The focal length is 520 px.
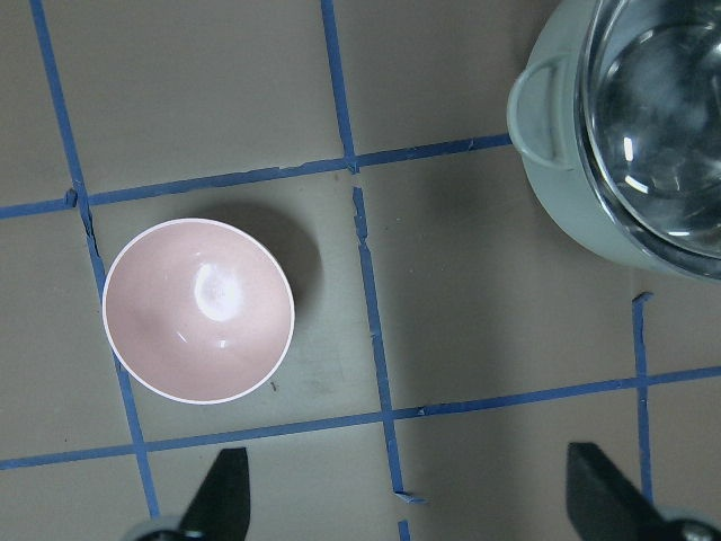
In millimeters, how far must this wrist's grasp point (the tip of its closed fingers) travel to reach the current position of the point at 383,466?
366

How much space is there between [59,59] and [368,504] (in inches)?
19.23

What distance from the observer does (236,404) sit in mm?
493

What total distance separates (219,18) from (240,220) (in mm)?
167

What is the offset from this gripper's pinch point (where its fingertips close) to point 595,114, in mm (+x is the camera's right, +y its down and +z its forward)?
(131, -155, 162)

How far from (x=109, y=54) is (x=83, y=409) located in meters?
0.322

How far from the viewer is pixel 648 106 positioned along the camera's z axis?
0.397 metres

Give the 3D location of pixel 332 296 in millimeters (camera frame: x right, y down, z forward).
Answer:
(-28, 22, 474)

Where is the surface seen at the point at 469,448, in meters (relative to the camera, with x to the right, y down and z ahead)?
(0.101, 0.168, 0.499)

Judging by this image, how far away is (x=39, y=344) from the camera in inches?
19.03

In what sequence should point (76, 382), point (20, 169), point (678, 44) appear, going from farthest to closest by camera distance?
point (76, 382) → point (20, 169) → point (678, 44)

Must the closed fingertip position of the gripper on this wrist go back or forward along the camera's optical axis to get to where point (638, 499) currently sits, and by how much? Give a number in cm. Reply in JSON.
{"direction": "back", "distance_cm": 4.5}

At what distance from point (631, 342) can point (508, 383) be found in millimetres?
118

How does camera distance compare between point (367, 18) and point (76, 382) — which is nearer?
point (367, 18)

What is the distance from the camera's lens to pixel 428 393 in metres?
0.490

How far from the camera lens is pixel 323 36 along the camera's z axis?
43.4 centimetres

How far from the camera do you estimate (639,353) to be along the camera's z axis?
1.580 ft

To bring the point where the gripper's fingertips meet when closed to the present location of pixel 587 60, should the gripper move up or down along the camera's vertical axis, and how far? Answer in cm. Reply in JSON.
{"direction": "up", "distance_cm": 18.4}

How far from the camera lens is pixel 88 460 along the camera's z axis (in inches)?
19.84

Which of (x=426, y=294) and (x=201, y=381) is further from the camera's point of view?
(x=426, y=294)

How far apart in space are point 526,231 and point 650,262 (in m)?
0.130

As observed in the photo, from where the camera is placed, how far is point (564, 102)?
324mm

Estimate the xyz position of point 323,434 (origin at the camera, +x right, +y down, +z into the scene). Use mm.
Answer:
(-38, 154, 498)

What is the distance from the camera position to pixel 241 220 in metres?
0.462

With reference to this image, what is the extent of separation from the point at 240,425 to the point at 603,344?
1.138ft

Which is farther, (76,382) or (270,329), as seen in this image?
(76,382)

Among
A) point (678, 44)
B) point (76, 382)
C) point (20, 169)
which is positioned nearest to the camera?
point (678, 44)
